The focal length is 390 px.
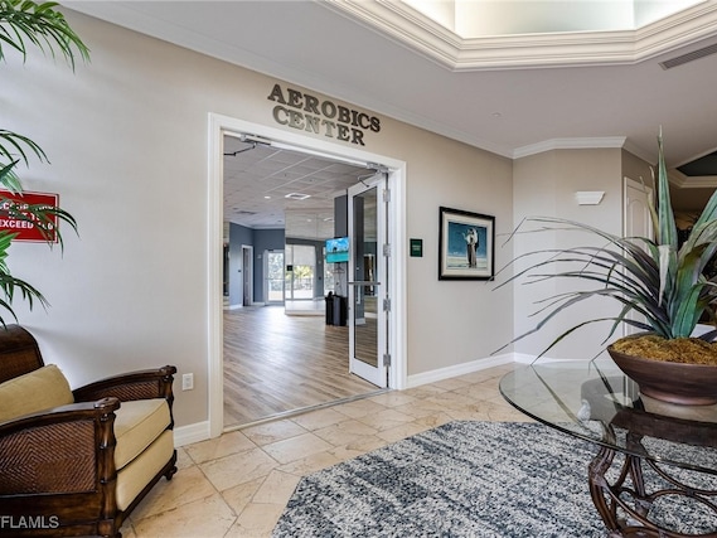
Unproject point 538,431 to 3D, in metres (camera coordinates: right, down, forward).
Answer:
(1.33, 1.20, 2.85)

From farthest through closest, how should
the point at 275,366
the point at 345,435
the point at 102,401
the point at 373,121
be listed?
the point at 275,366, the point at 373,121, the point at 345,435, the point at 102,401

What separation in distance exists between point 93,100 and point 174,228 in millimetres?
881

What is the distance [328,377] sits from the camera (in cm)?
461

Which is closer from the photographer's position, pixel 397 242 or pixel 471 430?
pixel 471 430

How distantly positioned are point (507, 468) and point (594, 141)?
4034 millimetres

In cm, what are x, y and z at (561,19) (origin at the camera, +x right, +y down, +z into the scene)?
(163, -199, 308)

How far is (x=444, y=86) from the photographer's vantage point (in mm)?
3425

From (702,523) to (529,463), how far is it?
0.82m

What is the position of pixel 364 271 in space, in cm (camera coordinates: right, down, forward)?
(9, 3, 499)

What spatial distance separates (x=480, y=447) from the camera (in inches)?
102

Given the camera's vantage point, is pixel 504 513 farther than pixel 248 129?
No

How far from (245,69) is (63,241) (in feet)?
5.69

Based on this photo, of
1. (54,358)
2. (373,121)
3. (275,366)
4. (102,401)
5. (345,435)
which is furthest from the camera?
(275,366)

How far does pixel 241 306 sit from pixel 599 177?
12630 millimetres

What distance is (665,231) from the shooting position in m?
1.41

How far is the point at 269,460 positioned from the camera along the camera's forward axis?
2.53m

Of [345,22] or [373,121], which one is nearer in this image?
[345,22]

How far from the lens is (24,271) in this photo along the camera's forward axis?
2.27 m

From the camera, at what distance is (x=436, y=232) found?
4301 millimetres

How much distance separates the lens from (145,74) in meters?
2.65

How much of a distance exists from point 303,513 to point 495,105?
12.2 ft

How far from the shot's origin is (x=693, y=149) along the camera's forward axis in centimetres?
494
